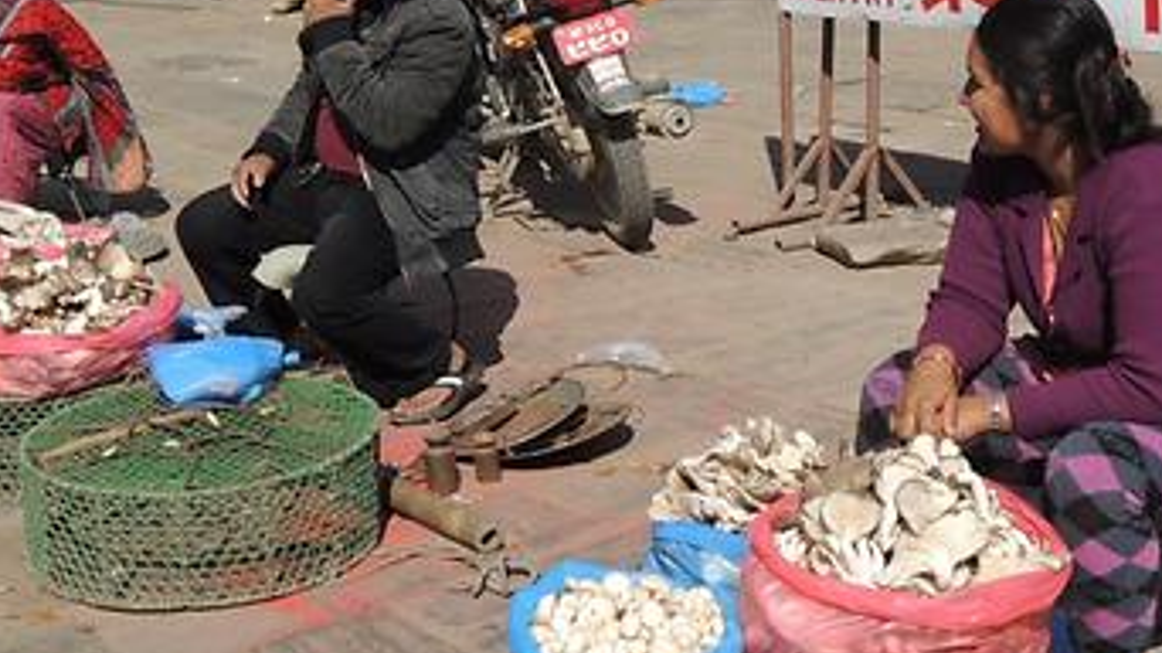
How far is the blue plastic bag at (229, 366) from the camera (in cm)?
481.6
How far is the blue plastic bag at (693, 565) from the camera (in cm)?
376.6
